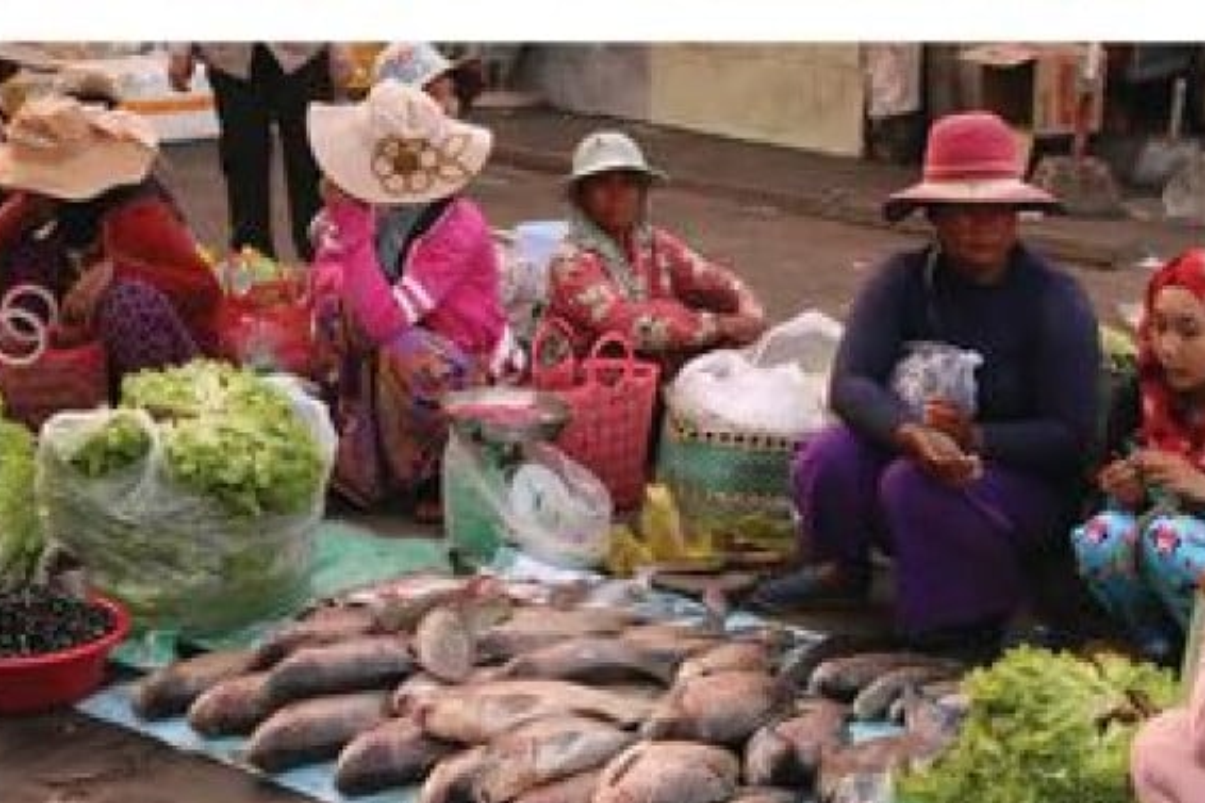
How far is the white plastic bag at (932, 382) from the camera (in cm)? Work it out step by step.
Opposite edges: (891, 380), (977, 380)
Actual size ≈ 17.6 cm
Size in pixels = 977 − 891 = 86 px
Focal length ≈ 2240 px
Distance from the camera = focal length × actual size / size in pixels = 2240 × 17.6 / 86 = 458.4 cm
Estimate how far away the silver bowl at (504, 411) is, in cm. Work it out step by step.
Opposite edges: (444, 414), (567, 414)
Actual size ≈ 27.9 cm
Size in pixels = 567 − 444 = 123 px
Distance from the camera = focal length × actual size / size in pixels = 2240 × 27.9 / 123 = 508.1 cm
